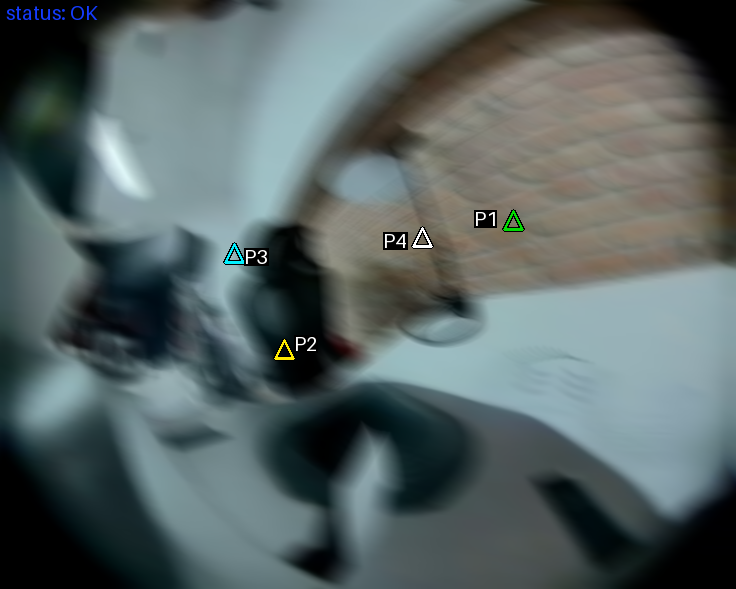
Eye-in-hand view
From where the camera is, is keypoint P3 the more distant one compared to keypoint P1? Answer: Yep.
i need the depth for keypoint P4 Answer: Around 20.4in.
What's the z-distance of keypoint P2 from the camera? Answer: Around 19.7in.
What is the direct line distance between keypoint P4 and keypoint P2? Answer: Around 22.0in.
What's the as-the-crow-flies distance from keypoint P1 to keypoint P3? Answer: Around 110.2in.
